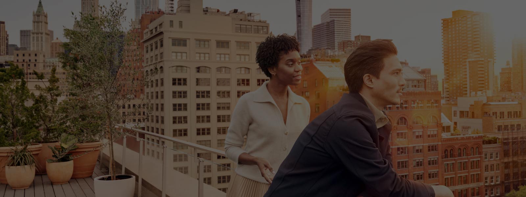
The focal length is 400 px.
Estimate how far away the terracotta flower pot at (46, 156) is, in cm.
486.3
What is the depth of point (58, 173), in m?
4.352
